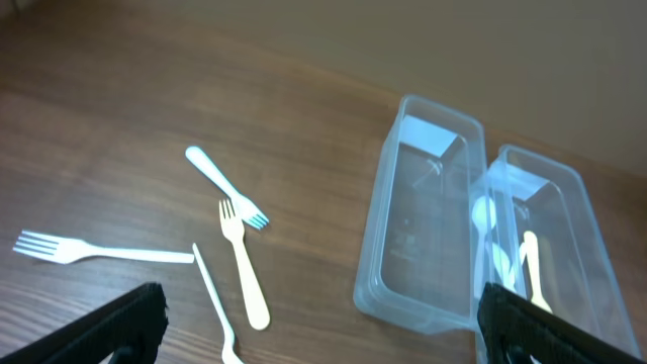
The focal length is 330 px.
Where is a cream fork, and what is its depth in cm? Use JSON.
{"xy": [229, 220], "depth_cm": 41.0}
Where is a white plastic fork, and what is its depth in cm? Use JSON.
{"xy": [253, 216], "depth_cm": 42.1}
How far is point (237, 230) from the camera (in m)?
0.405
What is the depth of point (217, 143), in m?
0.477
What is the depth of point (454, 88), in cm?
61.6
